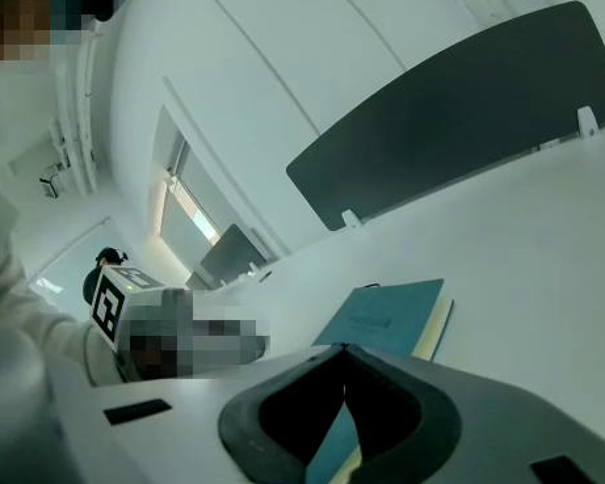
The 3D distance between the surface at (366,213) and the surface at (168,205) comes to 1967 millimeters.
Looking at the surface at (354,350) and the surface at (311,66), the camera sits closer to the surface at (354,350).
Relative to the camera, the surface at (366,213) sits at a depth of 504 millimeters.
